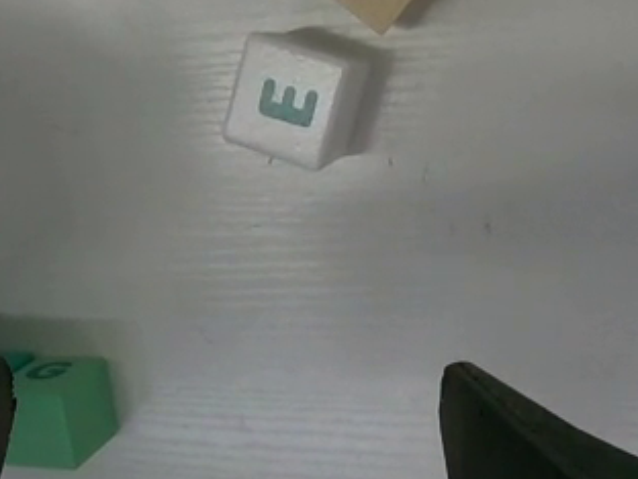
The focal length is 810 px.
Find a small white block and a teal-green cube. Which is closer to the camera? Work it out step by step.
Small white block: at (297, 97), depth ≈ 20.9 cm
Teal-green cube: at (64, 420), depth ≈ 26.4 cm
Depths: 20.9 < 26.4
Closer to the camera: small white block
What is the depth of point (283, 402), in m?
0.268
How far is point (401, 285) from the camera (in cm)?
24.4
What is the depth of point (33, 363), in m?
0.292
